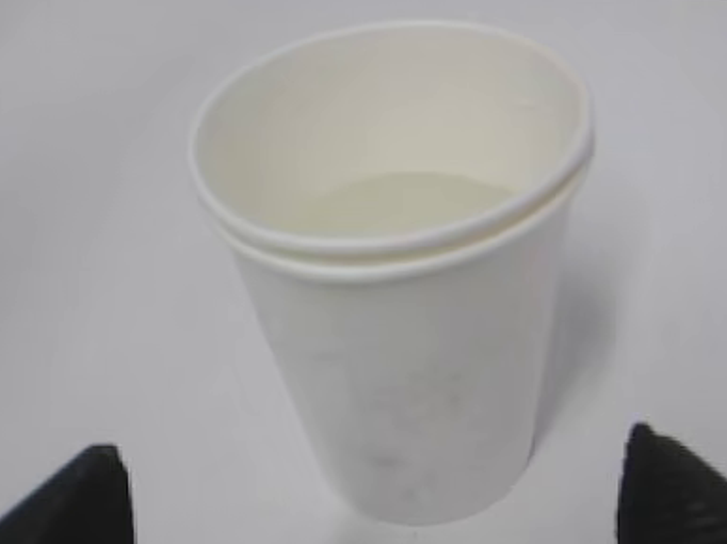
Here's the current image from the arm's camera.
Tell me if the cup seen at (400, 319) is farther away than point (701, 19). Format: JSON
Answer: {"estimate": false}
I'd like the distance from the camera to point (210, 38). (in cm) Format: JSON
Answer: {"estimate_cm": 40.1}
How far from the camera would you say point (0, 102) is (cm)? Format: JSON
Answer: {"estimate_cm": 38.0}
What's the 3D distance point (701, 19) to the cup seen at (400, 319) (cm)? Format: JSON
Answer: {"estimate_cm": 26.8}
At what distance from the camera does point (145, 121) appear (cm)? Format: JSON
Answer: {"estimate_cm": 35.4}
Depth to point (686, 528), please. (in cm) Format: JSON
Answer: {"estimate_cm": 9.7}
